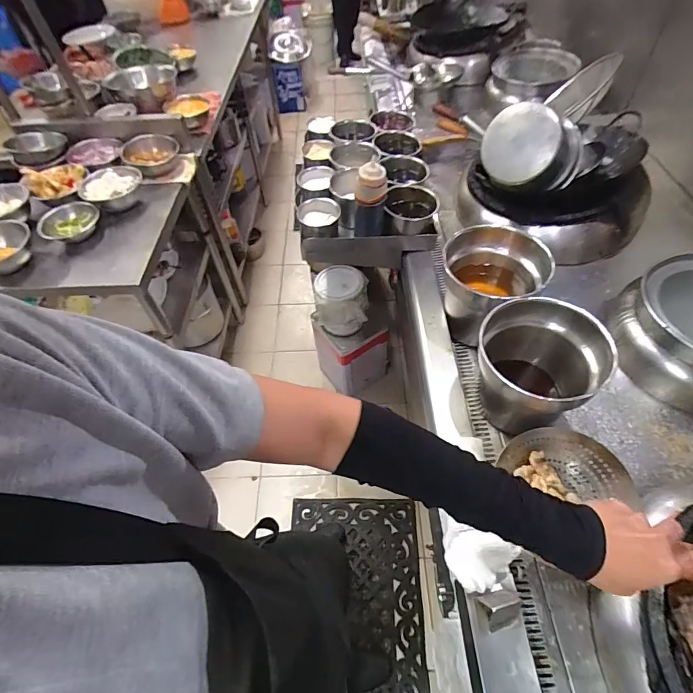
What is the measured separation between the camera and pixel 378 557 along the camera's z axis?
138.0cm

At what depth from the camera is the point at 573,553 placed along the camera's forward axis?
38.2cm

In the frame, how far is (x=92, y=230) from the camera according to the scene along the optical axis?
1131mm

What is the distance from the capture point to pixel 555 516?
0.396 meters

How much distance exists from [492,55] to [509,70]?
96 millimetres

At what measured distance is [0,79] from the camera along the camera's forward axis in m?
1.485

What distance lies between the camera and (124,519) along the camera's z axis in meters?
0.233

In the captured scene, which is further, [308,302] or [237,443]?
[308,302]

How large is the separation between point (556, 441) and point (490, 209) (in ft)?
2.349

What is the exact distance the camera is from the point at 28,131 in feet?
4.326

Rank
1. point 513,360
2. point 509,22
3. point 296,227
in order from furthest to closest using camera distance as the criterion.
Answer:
1. point 296,227
2. point 509,22
3. point 513,360

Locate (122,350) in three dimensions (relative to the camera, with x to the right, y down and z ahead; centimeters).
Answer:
(-14.5, 0.2, 25.8)

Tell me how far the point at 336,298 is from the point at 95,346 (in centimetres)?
115.5

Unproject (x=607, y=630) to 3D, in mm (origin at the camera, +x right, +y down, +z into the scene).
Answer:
(458, 498, 699)

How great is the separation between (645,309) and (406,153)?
0.802 metres

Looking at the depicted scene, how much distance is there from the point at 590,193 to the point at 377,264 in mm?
583

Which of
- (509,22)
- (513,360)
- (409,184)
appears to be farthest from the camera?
(509,22)

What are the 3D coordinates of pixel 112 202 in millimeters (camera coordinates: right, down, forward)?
(-665, -408, 1133)

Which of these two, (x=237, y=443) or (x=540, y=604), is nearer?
(x=237, y=443)

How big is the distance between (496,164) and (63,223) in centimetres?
116.6

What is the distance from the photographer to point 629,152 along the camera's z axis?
1.079m

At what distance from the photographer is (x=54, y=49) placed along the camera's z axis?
3.954 ft
